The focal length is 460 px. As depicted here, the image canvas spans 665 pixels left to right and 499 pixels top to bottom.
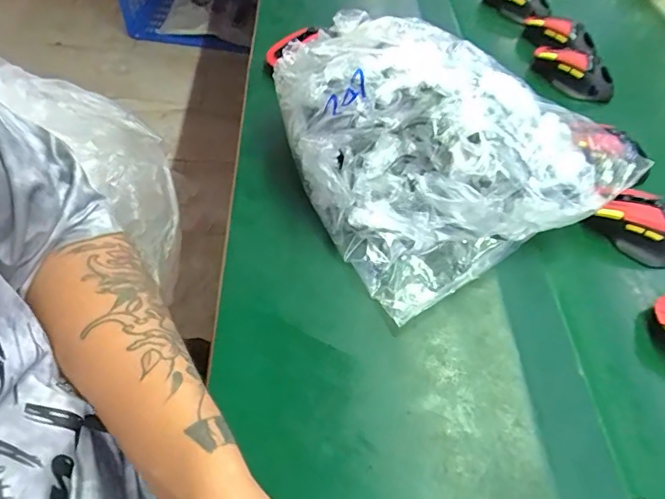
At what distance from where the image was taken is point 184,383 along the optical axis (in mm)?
301

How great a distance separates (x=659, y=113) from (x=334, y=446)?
0.763 metres

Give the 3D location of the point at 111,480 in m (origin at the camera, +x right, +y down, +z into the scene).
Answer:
(-0.163, 0.171, 0.342)

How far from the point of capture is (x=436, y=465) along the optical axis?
323mm

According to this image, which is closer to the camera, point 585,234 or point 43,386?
point 43,386

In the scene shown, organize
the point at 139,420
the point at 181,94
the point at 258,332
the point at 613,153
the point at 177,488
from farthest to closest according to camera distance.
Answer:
the point at 181,94, the point at 613,153, the point at 258,332, the point at 139,420, the point at 177,488

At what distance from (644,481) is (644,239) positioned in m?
0.225

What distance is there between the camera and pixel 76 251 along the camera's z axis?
13.10 inches

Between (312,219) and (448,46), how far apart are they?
0.216 metres

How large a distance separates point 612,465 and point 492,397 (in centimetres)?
9.6

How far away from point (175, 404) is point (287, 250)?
17.9 centimetres

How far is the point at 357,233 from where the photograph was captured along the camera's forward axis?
0.417 meters

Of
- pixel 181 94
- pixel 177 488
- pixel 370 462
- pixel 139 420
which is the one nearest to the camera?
pixel 177 488

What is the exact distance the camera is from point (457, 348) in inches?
14.76

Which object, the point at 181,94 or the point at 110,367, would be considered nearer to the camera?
the point at 110,367

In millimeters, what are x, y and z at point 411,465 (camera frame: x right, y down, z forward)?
(56, 153, 323)

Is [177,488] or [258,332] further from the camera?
[258,332]

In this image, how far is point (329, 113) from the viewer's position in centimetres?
41.9

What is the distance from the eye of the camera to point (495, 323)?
38.9 cm

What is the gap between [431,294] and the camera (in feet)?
1.323

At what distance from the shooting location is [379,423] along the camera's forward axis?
339 millimetres

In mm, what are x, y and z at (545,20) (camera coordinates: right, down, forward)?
(299, -321, 643)

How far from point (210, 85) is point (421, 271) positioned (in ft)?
4.862
